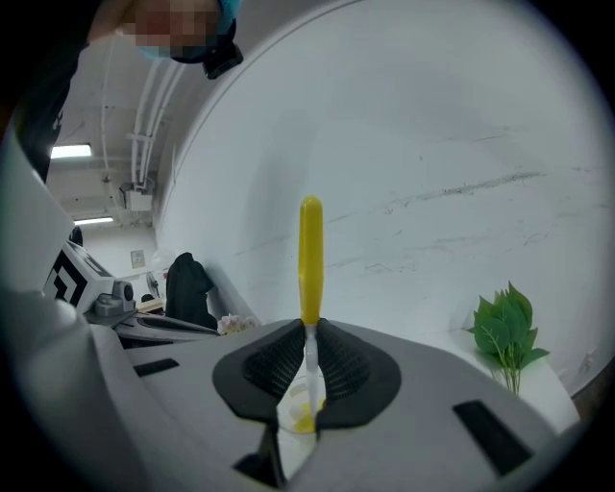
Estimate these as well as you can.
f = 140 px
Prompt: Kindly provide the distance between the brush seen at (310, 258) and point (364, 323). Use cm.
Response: I'd say 35.4 centimetres.

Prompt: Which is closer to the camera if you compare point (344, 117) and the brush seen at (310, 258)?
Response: The brush seen at (310, 258) is the nearer one.

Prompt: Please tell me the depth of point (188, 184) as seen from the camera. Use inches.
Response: About 37.5 inches.

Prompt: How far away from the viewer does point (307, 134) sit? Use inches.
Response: About 14.7 inches from the camera.

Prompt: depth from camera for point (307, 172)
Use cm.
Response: I'd say 39.2 centimetres.

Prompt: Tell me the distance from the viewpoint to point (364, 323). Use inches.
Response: About 13.7 inches from the camera.

